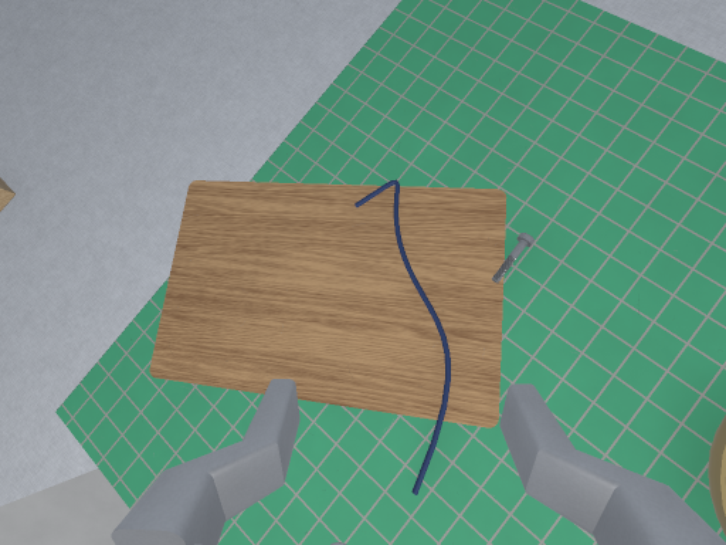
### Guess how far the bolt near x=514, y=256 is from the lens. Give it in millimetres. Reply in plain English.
336 mm, roughly.

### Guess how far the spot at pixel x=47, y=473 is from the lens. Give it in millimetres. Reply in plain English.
1076 mm, roughly.

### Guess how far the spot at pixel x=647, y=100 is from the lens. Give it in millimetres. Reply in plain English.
357 mm, roughly.

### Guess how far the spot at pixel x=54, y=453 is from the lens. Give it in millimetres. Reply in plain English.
1086 mm, roughly.

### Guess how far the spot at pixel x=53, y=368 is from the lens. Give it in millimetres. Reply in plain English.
1147 mm, roughly.

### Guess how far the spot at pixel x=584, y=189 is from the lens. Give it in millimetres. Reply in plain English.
350 mm, roughly.

